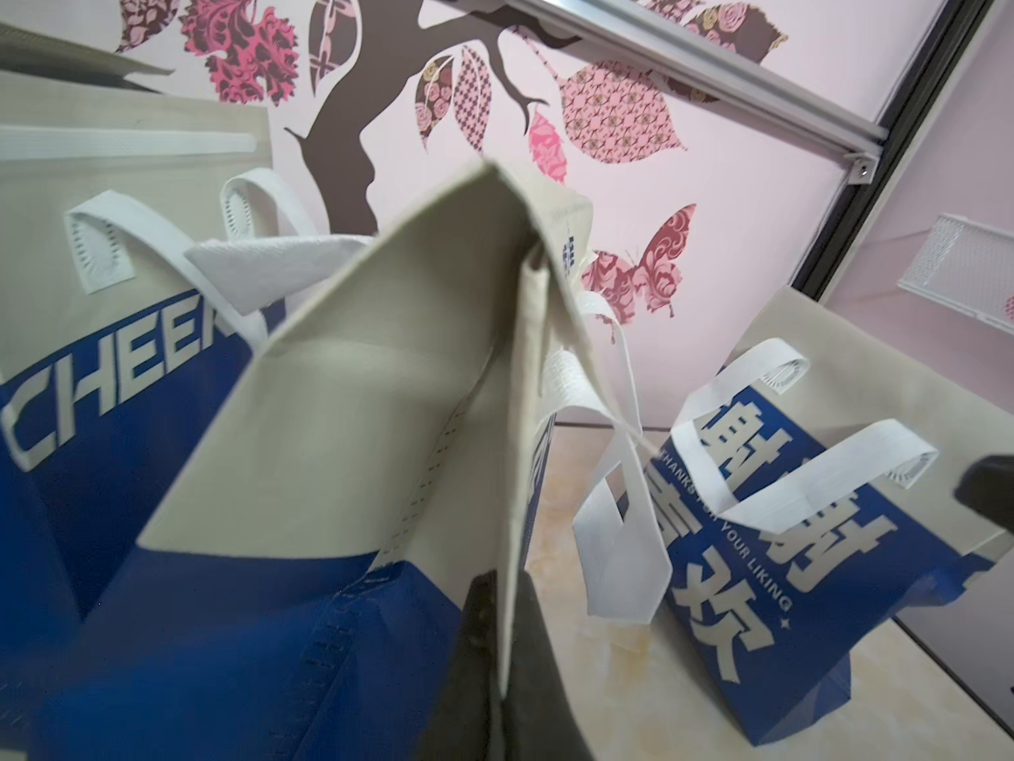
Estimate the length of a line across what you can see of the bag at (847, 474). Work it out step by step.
True span ≈ 23.4 cm
Opposite edges: (697, 650), (934, 373)
Span in the image = sqrt((934 - 697)^2 + (650 - 373)^2) = 365 px
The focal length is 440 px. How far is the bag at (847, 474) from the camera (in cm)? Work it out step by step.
Distance = focal length * true span / span in the image = 440 * 23.4 / 365 = 28.2 cm
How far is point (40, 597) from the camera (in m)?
0.17
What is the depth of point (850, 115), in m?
0.53
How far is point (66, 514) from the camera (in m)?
0.16
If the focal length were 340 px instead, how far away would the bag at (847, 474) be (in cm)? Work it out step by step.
Distance = focal length * true span / span in the image = 340 * 23.4 / 365 = 21.8 cm
